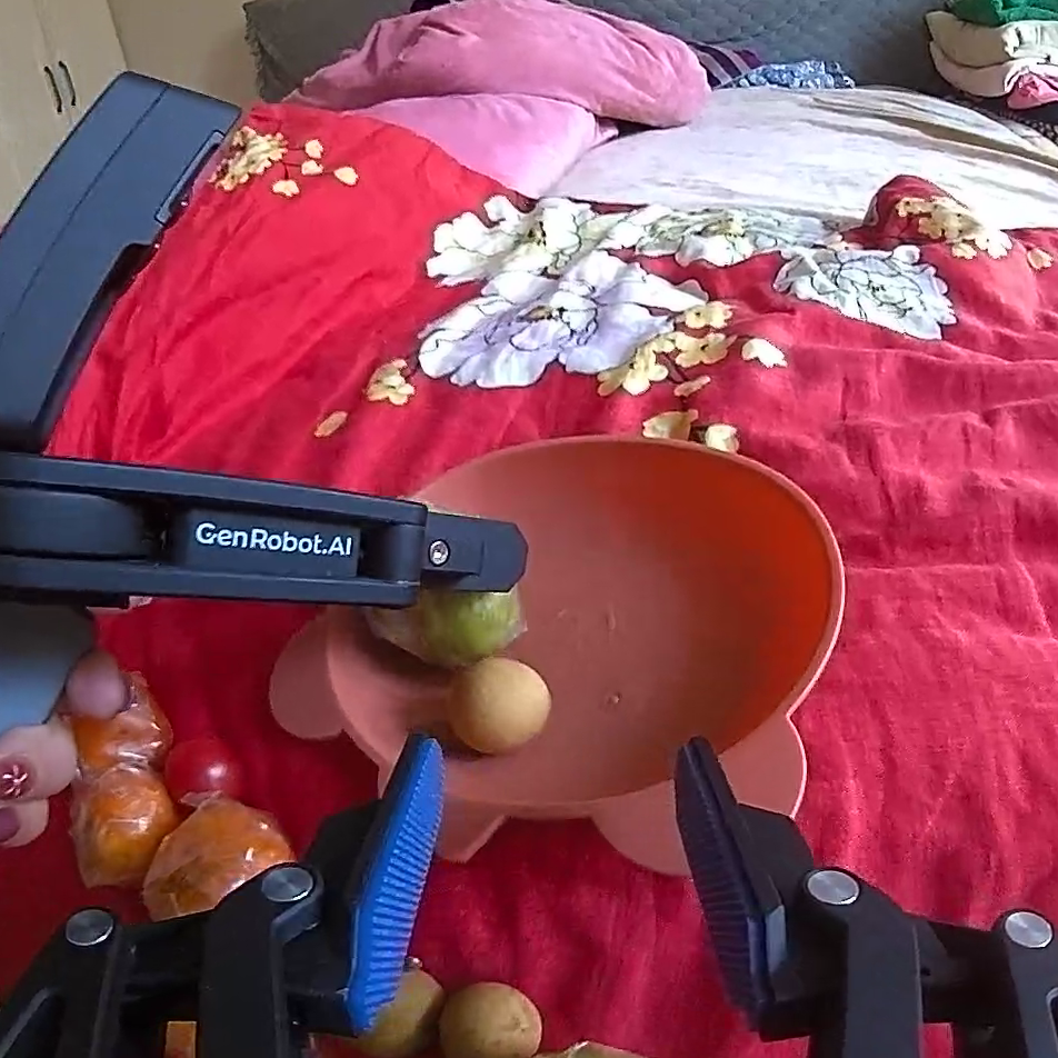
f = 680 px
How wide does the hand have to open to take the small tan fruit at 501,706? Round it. 0.03 m
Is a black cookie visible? Nope
